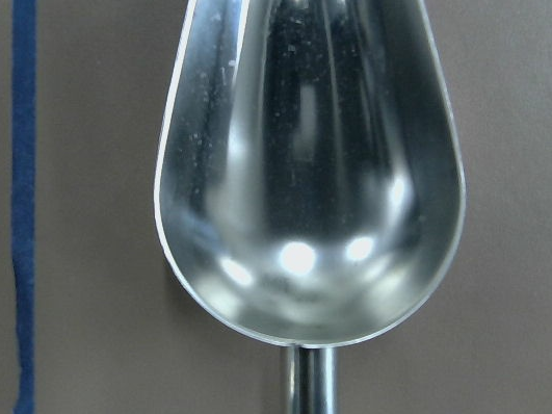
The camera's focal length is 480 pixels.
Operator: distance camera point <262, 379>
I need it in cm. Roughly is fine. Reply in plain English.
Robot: Looking through the camera, point <262, 379> is about 20cm away.
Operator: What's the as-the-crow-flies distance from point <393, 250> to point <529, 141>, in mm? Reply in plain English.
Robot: The distance from point <393, 250> to point <529, 141> is 74mm.
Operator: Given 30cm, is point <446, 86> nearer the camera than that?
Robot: yes
